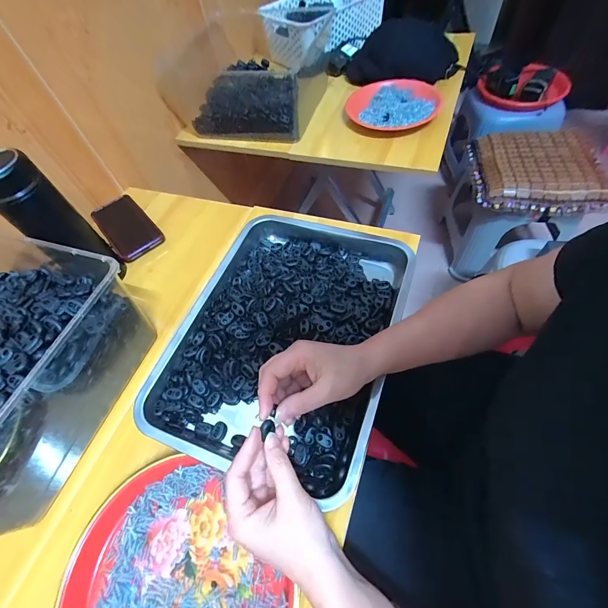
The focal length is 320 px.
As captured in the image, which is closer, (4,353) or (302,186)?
(4,353)

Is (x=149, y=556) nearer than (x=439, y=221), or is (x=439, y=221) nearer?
(x=149, y=556)

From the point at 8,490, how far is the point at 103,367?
13.8cm

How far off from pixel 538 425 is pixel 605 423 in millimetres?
49

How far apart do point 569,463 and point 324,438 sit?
0.735ft

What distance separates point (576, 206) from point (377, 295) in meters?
0.972

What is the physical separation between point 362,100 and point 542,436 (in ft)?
3.417

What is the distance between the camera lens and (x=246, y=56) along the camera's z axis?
1.343 meters

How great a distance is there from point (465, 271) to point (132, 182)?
3.774 ft

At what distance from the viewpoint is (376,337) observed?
13.79 inches

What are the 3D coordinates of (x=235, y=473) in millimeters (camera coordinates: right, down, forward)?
(-57, 140, 265)

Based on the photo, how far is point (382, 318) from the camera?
0.423m

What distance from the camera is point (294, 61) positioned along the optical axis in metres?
1.242

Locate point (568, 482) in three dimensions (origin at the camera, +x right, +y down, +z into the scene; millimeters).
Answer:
(231, 156, 279)

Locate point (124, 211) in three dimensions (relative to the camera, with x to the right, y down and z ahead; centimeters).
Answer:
(-39.4, -20.3, 70.2)

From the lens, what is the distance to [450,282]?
1.210 m

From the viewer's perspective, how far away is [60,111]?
0.597 meters

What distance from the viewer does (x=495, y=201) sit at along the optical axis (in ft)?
3.145

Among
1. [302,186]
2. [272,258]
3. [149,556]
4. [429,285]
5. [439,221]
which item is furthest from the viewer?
[439,221]

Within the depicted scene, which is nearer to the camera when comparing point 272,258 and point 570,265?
point 570,265

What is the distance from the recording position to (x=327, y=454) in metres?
0.344

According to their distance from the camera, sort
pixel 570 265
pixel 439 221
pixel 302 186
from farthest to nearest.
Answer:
pixel 439 221, pixel 302 186, pixel 570 265

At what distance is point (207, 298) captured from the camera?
1.496 feet
